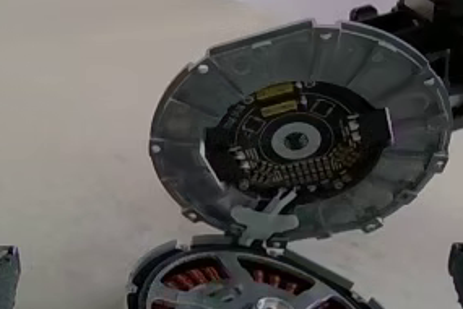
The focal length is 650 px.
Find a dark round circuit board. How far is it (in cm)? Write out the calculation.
Location: (314, 139)
Endpoints: (205, 137), (385, 146)
Size in pixels = √((385 − 205)² + (146 − 137)²) = 180 px
Physical size ≈ 5.0 cm
Depth = focal length × physical size ÷ size in pixels = 650 × 5.0 ÷ 180 = 18.1 cm
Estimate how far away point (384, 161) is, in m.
0.184
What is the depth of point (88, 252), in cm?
25.5
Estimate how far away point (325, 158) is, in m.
0.187
